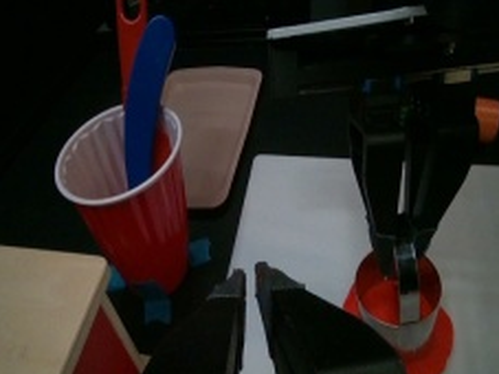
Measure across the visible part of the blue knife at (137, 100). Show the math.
True size ≈ 2.6 cm
Opposite edges: (125, 98), (160, 104)
Size in the image = √((160 - 125)² + (104 - 98)²) = 36 px
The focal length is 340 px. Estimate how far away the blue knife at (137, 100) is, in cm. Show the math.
Distance = focal length · true size / size in the image = 340 · 2.6 / 36 = 24.6 cm
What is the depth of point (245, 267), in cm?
30.5
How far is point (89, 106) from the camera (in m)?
0.504
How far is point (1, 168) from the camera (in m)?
0.441
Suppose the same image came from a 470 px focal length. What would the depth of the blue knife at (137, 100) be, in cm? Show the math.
Distance = focal length · true size / size in the image = 470 · 2.6 / 36 = 33.9 cm
